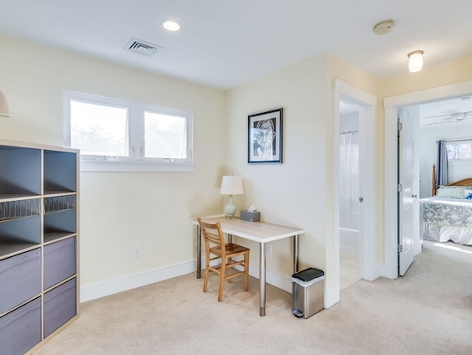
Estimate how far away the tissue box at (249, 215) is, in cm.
308.2
